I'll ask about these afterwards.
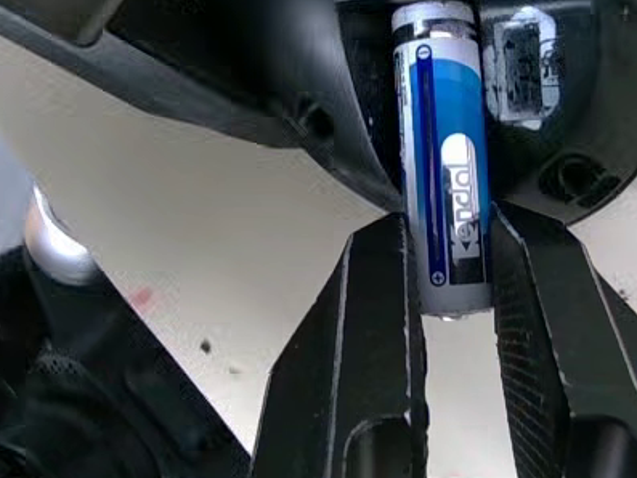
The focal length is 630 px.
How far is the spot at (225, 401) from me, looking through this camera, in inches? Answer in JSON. {"value_in": 6.9}
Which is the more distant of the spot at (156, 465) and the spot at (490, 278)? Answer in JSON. {"value": "spot at (156, 465)"}
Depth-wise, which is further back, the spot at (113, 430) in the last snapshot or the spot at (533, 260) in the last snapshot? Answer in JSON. {"value": "spot at (113, 430) in the last snapshot"}
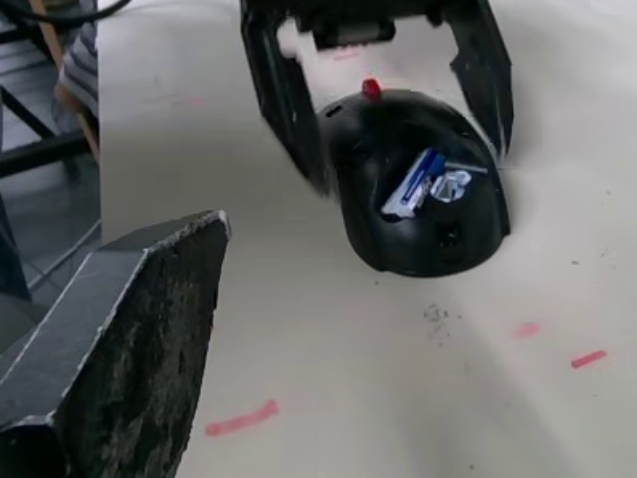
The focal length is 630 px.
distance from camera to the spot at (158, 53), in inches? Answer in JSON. {"value_in": 15.2}
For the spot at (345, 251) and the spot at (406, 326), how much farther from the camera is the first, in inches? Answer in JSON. {"value_in": 1.2}
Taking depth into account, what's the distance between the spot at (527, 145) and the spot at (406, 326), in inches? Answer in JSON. {"value_in": 4.3}
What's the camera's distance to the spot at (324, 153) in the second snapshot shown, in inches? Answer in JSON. {"value_in": 9.5}
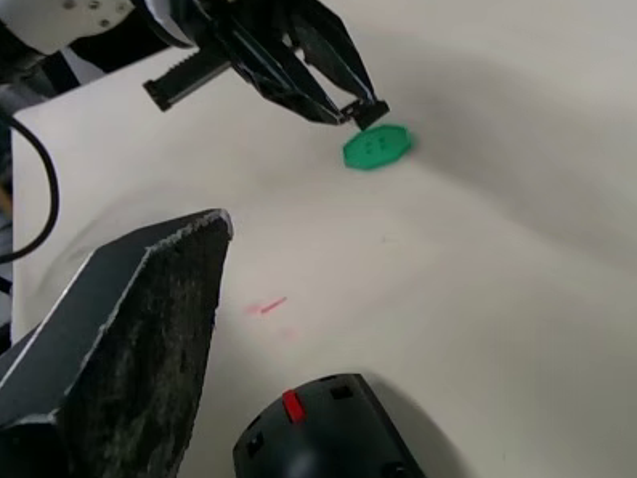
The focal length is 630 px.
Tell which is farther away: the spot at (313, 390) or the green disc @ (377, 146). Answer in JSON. {"value": "green disc @ (377, 146)"}
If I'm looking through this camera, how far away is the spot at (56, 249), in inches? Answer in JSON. {"value_in": 17.6}
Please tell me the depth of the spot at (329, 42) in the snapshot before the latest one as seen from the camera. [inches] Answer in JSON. {"value_in": 10.2}
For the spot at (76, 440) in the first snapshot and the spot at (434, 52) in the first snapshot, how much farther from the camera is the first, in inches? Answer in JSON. {"value_in": 8.5}
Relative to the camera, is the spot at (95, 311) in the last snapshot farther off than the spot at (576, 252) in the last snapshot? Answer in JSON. {"value": false}
